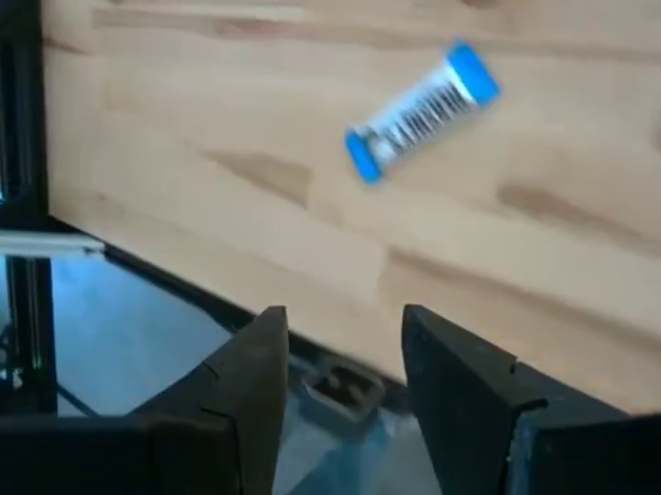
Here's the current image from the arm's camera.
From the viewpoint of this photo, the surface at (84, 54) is 16.8 in away.
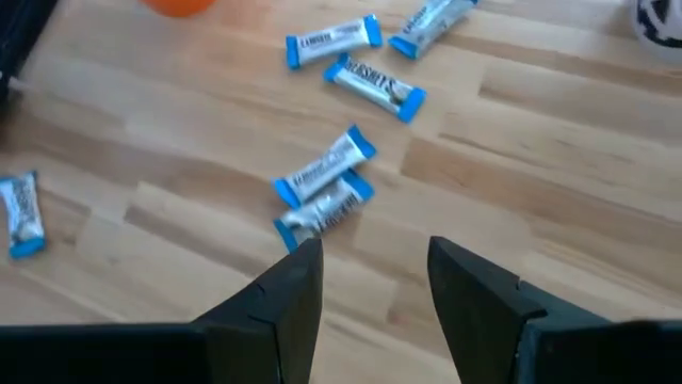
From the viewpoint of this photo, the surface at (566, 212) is 11.1 in away.
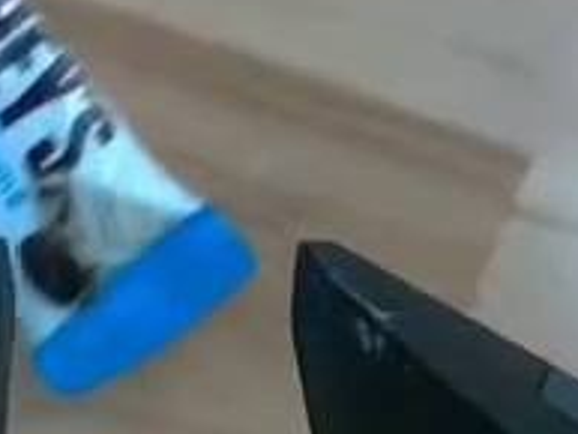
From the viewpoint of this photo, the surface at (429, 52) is 5.7 in away.
